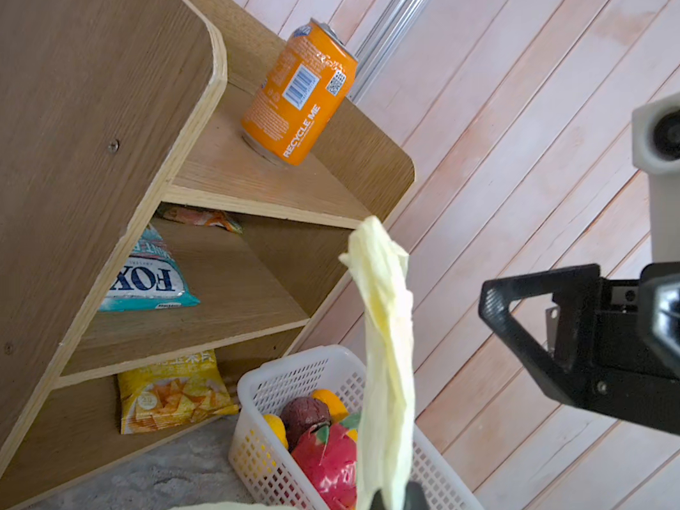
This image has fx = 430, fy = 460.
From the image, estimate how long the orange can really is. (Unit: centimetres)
11.0 cm.
